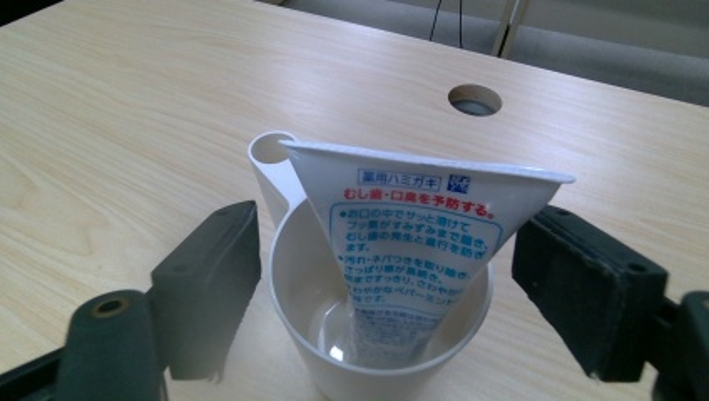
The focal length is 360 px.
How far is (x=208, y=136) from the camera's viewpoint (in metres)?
0.310

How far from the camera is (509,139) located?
12.00 inches

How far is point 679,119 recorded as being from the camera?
319 mm

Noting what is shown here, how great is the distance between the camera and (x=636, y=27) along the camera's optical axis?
113.1cm

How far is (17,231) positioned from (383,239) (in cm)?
28.7

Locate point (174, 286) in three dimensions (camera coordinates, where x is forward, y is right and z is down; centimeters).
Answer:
(6.5, -3.2, 1.6)

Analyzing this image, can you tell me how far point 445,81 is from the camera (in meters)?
0.358

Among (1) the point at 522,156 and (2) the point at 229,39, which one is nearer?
(1) the point at 522,156

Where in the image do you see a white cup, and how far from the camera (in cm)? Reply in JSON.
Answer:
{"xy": [377, 381], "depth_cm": 10.7}

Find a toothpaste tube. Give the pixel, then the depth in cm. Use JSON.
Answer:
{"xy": [418, 243], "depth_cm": 9.2}

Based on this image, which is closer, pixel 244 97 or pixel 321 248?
pixel 321 248

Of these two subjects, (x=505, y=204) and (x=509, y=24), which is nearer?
(x=505, y=204)

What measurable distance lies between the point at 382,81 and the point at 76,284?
0.296 meters

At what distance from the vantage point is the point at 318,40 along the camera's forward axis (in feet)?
1.341

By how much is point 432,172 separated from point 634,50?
154.7 centimetres

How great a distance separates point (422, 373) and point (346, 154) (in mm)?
71

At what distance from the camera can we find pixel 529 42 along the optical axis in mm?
1315

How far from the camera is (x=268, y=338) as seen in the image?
20.3cm

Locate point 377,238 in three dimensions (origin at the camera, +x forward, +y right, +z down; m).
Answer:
(0.093, 0.006, 0.010)
